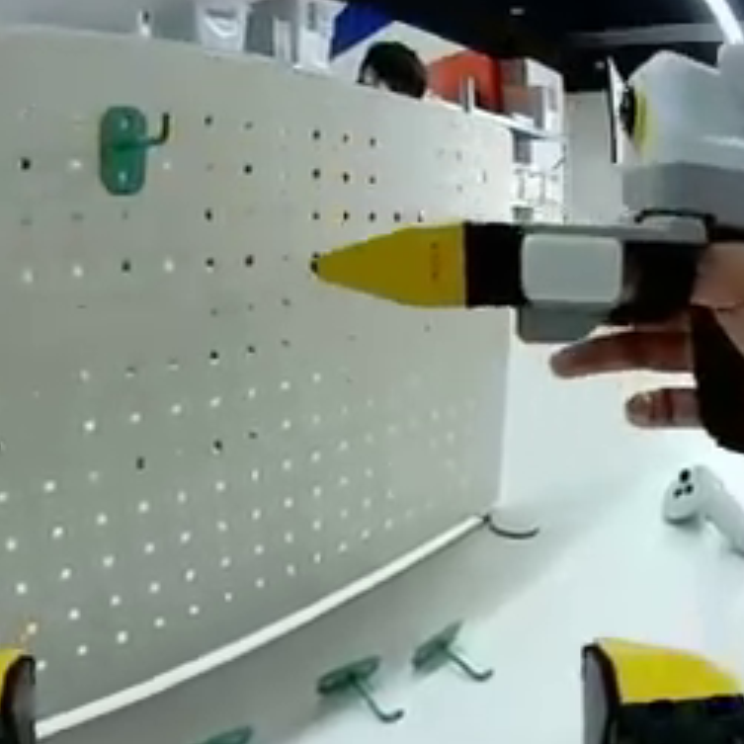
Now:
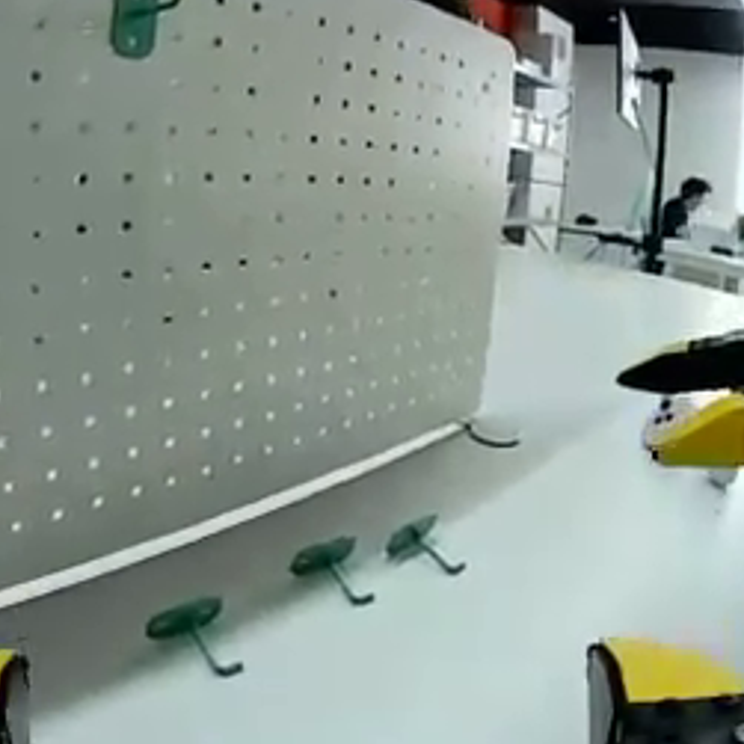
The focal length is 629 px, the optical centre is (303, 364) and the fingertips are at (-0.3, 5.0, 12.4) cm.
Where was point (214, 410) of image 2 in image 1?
[232, 537]
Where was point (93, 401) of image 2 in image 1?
[111, 541]
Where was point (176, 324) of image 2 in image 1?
[186, 456]
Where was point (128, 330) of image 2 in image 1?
[139, 468]
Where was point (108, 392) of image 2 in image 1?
[125, 532]
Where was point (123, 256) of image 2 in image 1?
[127, 395]
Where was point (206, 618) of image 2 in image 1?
out of view
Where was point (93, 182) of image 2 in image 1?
[90, 327]
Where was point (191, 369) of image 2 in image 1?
[205, 499]
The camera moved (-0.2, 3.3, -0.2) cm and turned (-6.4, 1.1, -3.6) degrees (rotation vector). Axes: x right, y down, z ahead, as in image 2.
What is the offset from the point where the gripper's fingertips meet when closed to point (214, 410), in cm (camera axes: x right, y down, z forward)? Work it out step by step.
In image 1: (232, 537)
Lens distortion: too large to triangulate
Depth ~ 38.7 cm
Right of the camera = (x - centre x) * depth / focal length = (214 - 303) * 38.7 / 629 = -5.5 cm
Down from the camera = (y - centre y) * depth / focal length = (410 - 364) * 38.7 / 629 = 2.8 cm
From the fingertips = (right, down, depth) - fingertips = (-5.5, 2.8, 38.7) - (-0.3, 5.0, 12.4) = (-5.2, -2.2, 26.3) cm
Would closing now pinch that exact spot? no
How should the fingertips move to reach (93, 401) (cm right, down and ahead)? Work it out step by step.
In image 1: (111, 541)
Lens distortion: too large to triangulate
Depth ~ 32.8 cm
Right of the camera ~ -11.4 cm
Down from the camera ~ 2.0 cm
From the fingertips = (right, down, depth) - fingertips = (-11.4, 2.0, 32.8) - (-0.3, 5.0, 12.4) = (-11.1, -3.0, 20.4) cm
Would closing now pinch that exact spot? no
